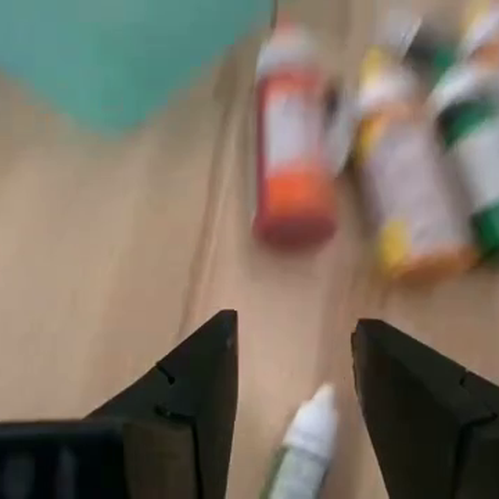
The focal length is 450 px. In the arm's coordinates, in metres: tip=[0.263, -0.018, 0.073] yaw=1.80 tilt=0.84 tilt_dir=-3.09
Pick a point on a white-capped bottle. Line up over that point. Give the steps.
White-capped bottle: at (301, 444)
Going straight down, the gripper lands at: (251, 388)
Error right in the picture ≈ 0.018 m
Error up in the picture ≈ -0.021 m
Picture right, in the arm's axes = (cos(yaw), sin(yaw)) = (cos(1.80), sin(1.80)) = (-0.227, 0.974)
Picture up, in the arm's axes = (-sin(yaw), cos(yaw)) = (-0.974, -0.227)
Move = error right × picture right + error up × picture up = 0.018 × (-0.227, 0.974) + (-0.021) × (-0.974, -0.227) = (0.016, 0.022) m
Goal = tip + move = (0.263, -0.018) + (0.016, 0.022) = (0.279, 0.004) m
Distance to move = √(0.016² + 0.022²) = 0.027 m
Lined up to begin with (within 0.02 m)? 0.027 ≥ 0.02, so no
